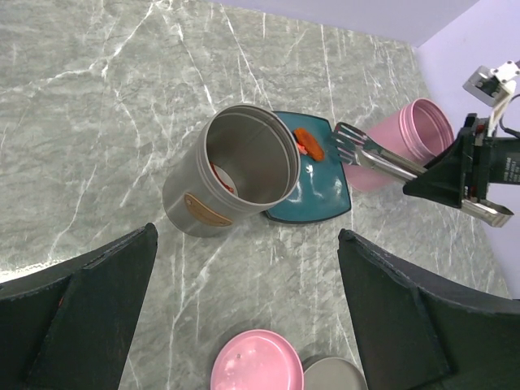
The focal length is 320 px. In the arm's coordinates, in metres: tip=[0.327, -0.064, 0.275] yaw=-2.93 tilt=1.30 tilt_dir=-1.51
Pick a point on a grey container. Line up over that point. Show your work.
Grey container: pixel (249, 146)
Where the gripper would land: (145, 286)
Offset right in the picture ≈ 0.080 m
Offset up in the picture ≈ 0.157 m
Picture right, in the arm's axes = (cos(yaw), sin(yaw)) = (cos(-2.93), sin(-2.93)) = (-0.978, -0.210)
Picture up, in the arm's axes = (-sin(yaw), cos(yaw)) = (0.210, -0.978)
Move = offset right × picture right + offset up × picture up = 0.080 × (-0.978, -0.210) + 0.157 × (0.210, -0.978) = (-0.045, -0.170) m
New position = tip + move = (0.327, -0.064) + (-0.045, -0.170) = (0.282, -0.234) m
Distance to move = √((-0.045)² + (-0.170)²) = 0.176 m
Lined up to begin with (within 0.02 m)? 0.176 ≥ 0.02, so no
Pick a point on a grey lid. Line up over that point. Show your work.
Grey lid: pixel (329, 373)
Where the gripper would land: (145, 286)
Offset right in the picture ≈ 0.255 m
Offset up in the picture ≈ -0.101 m
Picture right, in the arm's axes = (cos(yaw), sin(yaw)) = (cos(-2.93), sin(-2.93)) = (-0.978, -0.210)
Picture up, in the arm's axes = (-sin(yaw), cos(yaw)) = (0.210, -0.978)
Move = offset right × picture right + offset up × picture up = 0.255 × (-0.978, -0.210) + (-0.101) × (0.210, -0.978) = (-0.271, 0.045) m
New position = tip + move = (0.327, -0.064) + (-0.271, 0.045) = (0.056, -0.019) m
Distance to move = √((-0.271)² + 0.045²) = 0.275 m
Lined up to begin with (within 0.02 m)? 0.275 ≥ 0.02, so no
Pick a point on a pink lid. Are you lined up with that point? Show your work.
Pink lid: pixel (258, 361)
Where the gripper would land: (145, 286)
Offset right in the picture ≈ 0.146 m
Offset up in the picture ≈ -0.082 m
Picture right, in the arm's axes = (cos(yaw), sin(yaw)) = (cos(-2.93), sin(-2.93)) = (-0.978, -0.210)
Picture up, in the arm's axes = (-sin(yaw), cos(yaw)) = (0.210, -0.978)
Move = offset right × picture right + offset up × picture up = 0.146 × (-0.978, -0.210) + (-0.082) × (0.210, -0.978) = (-0.160, 0.050) m
New position = tip + move = (0.327, -0.064) + (-0.160, 0.050) = (0.167, -0.014) m
Distance to move = √((-0.160)² + 0.050²) = 0.168 m
Lined up (within 0.02 m)? 0.168 ≥ 0.02, so no
